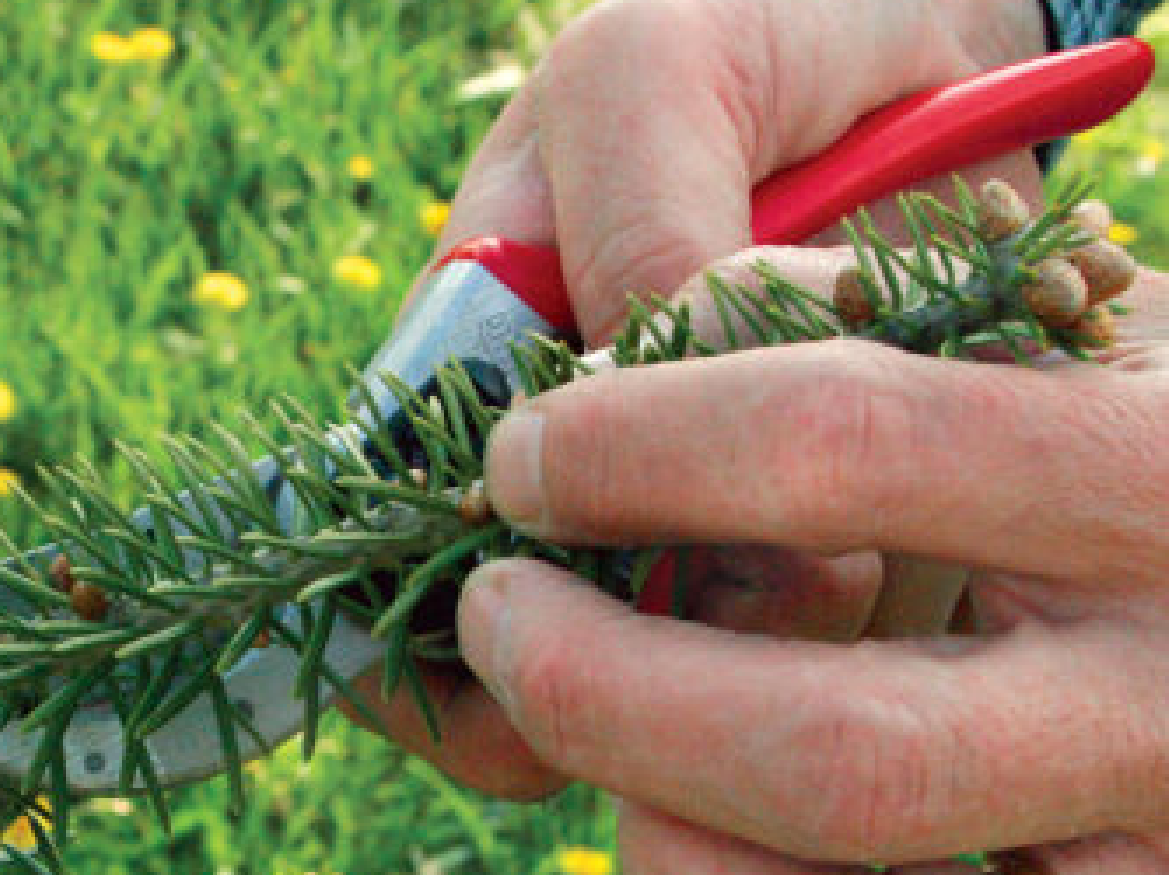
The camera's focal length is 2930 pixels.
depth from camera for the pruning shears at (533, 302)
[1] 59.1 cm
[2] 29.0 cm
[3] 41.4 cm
3
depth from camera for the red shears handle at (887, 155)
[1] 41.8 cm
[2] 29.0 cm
1
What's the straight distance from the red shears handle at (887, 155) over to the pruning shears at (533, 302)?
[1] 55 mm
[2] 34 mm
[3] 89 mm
1
